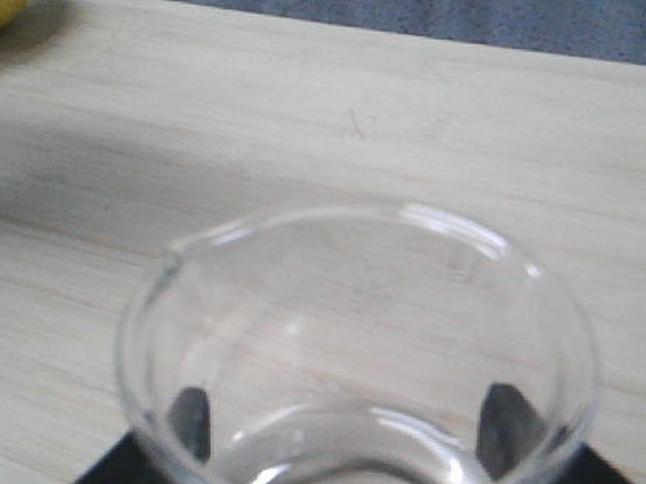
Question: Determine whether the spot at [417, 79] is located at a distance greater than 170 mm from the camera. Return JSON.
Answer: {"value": true}

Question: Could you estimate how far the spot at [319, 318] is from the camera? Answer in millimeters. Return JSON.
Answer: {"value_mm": 166}

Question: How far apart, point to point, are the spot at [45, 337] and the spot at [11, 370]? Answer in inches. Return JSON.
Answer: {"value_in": 0.4}

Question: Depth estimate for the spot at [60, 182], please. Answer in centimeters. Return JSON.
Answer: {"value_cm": 23.2}

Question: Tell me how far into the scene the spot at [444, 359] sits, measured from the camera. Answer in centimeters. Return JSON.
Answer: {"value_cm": 15.4}

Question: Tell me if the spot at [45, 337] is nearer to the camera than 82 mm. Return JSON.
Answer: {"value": false}

